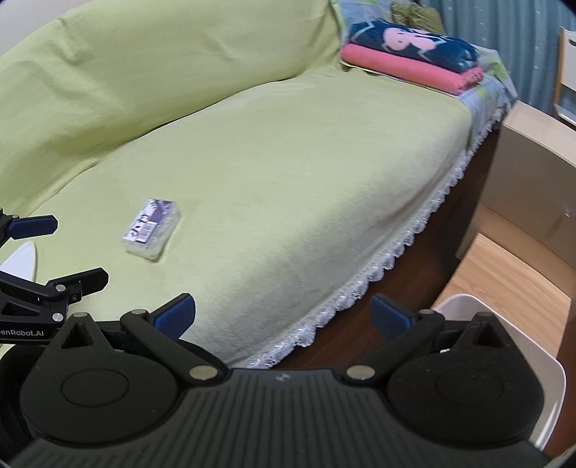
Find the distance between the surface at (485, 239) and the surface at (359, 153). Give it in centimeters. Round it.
37 cm.
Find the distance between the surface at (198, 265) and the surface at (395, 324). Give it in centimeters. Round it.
26 cm.
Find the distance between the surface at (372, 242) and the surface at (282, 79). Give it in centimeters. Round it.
69 cm.
